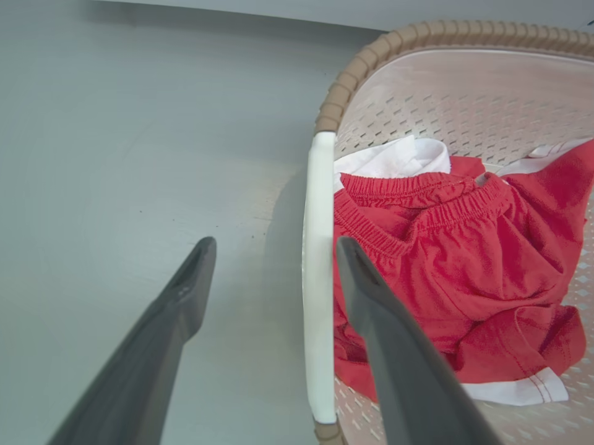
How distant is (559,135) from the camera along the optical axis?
23.3cm

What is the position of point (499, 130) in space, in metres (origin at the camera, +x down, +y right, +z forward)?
(-0.069, 0.153, 0.234)

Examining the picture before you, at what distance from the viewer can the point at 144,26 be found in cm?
27.3

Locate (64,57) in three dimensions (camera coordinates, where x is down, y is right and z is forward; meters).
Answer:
(-0.151, -0.210, 0.256)

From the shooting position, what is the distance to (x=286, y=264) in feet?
0.88

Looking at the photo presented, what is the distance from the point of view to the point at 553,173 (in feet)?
0.85

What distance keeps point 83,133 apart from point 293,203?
0.644 ft

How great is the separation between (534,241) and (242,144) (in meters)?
0.25

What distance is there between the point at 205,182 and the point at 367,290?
215mm

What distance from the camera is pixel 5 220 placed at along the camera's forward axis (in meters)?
0.23

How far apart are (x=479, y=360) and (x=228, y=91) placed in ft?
1.01

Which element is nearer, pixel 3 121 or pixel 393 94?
pixel 393 94

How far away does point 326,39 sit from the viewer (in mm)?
300

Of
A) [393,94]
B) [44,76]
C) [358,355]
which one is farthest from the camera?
[44,76]

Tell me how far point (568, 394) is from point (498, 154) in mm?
196

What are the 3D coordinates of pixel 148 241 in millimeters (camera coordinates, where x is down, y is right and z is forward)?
(16, -127, 249)

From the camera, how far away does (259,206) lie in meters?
0.27

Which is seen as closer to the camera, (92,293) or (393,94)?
(393,94)

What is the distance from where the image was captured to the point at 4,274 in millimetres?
225

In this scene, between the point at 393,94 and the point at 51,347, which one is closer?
the point at 393,94

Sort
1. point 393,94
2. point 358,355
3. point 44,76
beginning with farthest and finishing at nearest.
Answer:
1. point 44,76
2. point 358,355
3. point 393,94

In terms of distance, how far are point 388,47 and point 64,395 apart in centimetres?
32.8

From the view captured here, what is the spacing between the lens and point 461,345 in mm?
237
